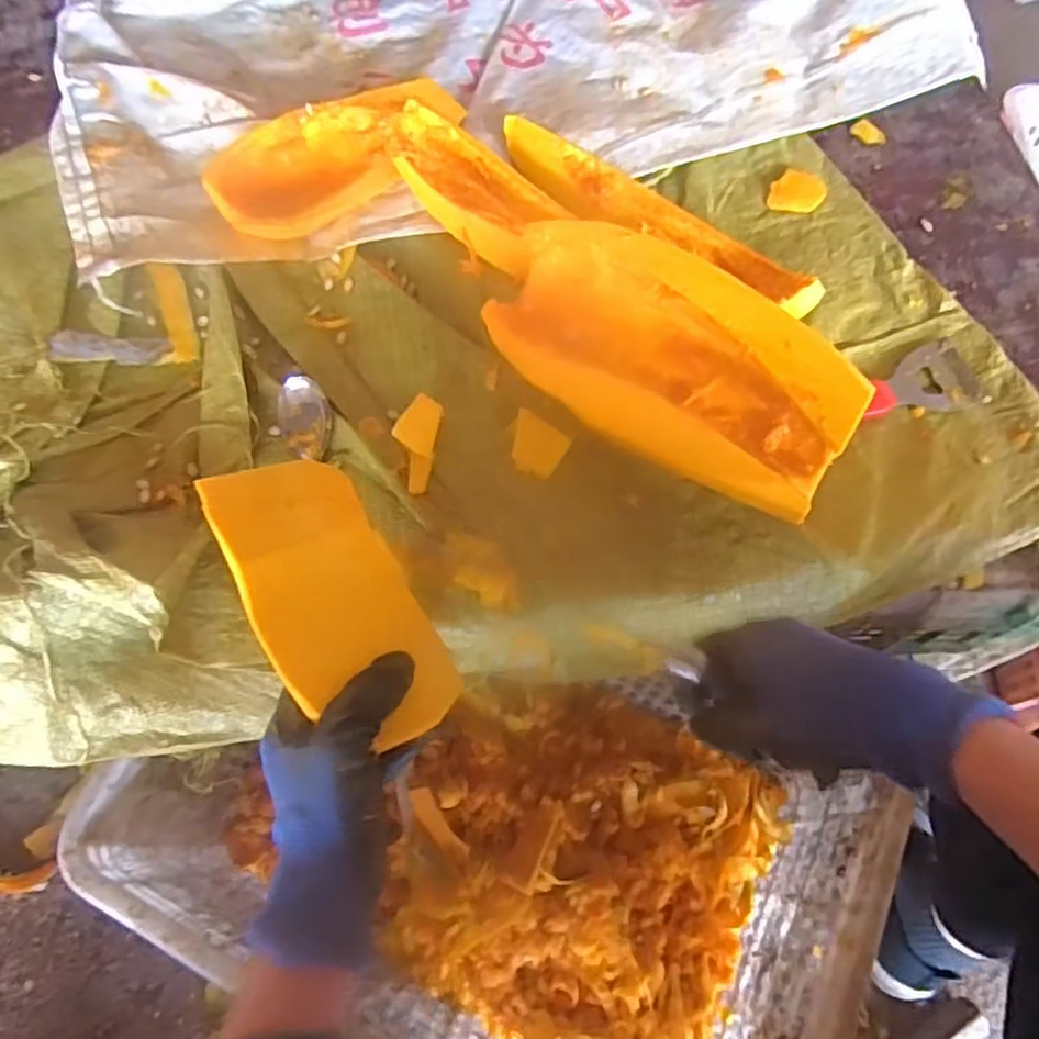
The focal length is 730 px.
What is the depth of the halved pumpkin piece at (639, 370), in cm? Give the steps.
Endpoints: (520, 239), (854, 434)
Actual size ~ 27.3 cm
Apparent size = sqrt((854 - 520)**2 + (434 - 239)**2) = 387 px
Distance = focal length * actual size / apparent size = 730 * 27.3 / 387 = 51.5 cm
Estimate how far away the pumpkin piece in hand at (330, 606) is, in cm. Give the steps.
Endpoints: (252, 468), (408, 743)
Actual size ~ 17.6 cm
Apparent size = sqrt((408 - 252)**2 + (743 - 468)**2) = 316 px
Distance = focal length * actual size / apparent size = 730 * 17.6 / 316 = 40.7 cm
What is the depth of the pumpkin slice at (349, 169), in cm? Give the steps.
Endpoints: (221, 217), (445, 91)
Actual size ~ 22.0 cm
Apparent size = sqrt((445 - 221)**2 + (217 - 91)**2) = 257 px
Distance = focal length * actual size / apparent size = 730 * 22.0 / 257 = 62.5 cm
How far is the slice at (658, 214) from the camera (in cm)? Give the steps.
Endpoints: (505, 138), (813, 311)
Actual size ~ 29.0 cm
Apparent size = sqrt((813 - 505)**2 + (311 - 138)**2) = 353 px
Distance = focal length * actual size / apparent size = 730 * 29.0 / 353 = 60.0 cm
